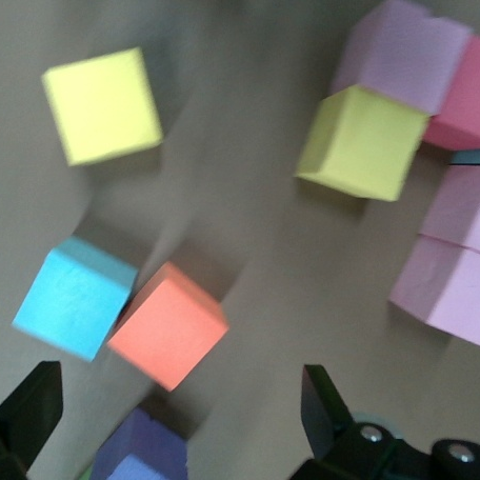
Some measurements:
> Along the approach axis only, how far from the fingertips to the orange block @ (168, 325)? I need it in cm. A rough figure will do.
12 cm
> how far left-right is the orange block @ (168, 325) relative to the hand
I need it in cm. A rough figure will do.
2 cm to the left
